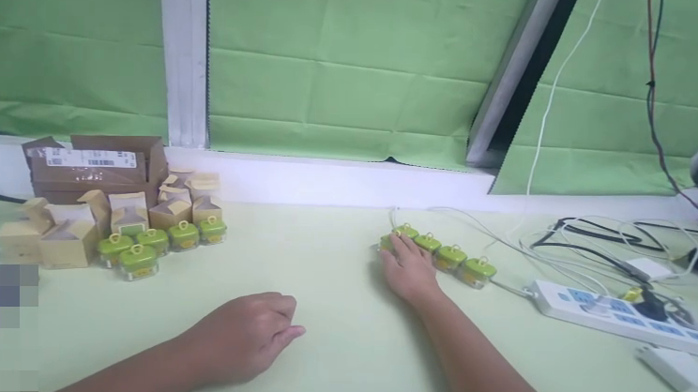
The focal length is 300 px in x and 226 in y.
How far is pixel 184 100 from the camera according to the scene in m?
0.594

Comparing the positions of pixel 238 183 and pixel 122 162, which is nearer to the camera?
pixel 122 162

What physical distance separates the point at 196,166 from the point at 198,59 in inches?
12.07

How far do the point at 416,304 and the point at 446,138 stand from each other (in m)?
0.641

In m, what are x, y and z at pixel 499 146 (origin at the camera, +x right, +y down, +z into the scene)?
(0.417, -0.190, 0.881)

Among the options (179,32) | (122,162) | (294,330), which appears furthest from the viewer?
(179,32)

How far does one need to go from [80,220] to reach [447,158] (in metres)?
0.873

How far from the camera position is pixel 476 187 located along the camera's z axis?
883 mm

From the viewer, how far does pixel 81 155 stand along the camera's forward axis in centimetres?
43.3

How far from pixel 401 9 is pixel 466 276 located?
702 mm

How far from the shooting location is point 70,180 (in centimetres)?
44.1

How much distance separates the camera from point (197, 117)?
62.7 cm

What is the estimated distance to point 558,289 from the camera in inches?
22.47

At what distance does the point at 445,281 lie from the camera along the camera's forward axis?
579 millimetres

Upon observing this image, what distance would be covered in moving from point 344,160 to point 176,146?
0.407 meters

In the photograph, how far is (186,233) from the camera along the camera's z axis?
49.3cm

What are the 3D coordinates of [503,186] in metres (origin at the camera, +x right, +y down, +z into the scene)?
(0.413, -0.039, 0.867)

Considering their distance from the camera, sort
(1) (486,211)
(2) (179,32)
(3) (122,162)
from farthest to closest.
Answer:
(1) (486,211) > (2) (179,32) > (3) (122,162)

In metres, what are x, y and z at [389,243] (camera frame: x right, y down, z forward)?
(0.071, 0.112, 0.575)

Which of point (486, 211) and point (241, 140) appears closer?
point (241, 140)

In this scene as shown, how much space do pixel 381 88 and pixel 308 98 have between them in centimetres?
18.0

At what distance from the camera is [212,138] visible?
0.685 meters

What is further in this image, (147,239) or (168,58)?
(168,58)
